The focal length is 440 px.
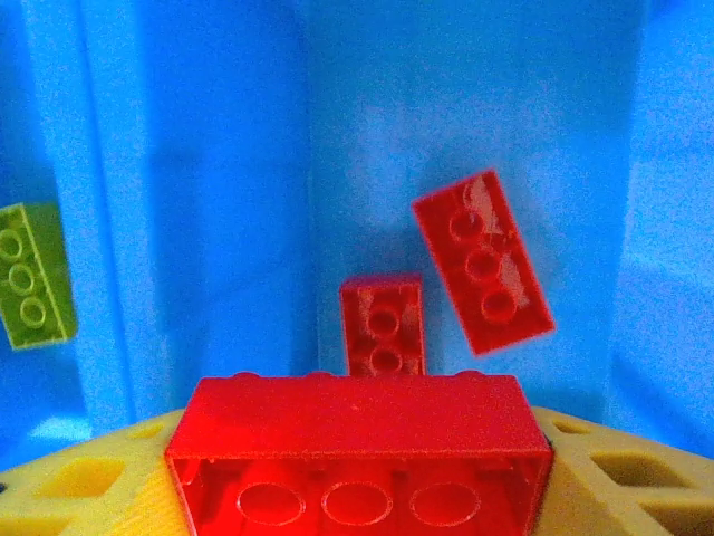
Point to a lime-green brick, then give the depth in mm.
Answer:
[34, 290], 200 mm

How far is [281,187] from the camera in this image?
156mm

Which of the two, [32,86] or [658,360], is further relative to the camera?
[32,86]

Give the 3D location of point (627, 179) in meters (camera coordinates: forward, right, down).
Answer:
(0.166, 0.105, -0.034)

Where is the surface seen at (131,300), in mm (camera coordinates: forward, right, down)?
(90, -46, 6)

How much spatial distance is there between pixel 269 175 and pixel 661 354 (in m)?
0.144

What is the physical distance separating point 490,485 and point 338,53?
0.532ft

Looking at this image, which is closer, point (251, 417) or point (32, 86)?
point (251, 417)

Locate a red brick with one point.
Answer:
[359,419]

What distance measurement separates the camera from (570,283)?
0.581 feet

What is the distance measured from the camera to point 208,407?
81mm

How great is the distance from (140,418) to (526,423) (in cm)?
8.0

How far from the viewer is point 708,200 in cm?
12.2

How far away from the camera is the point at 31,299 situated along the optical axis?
0.654 feet

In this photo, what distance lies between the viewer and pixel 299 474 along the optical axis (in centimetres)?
7.7

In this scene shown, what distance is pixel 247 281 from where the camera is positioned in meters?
0.130

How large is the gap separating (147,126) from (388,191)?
4.41 inches

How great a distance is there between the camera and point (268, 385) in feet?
0.279

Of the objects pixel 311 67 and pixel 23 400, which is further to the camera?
pixel 23 400
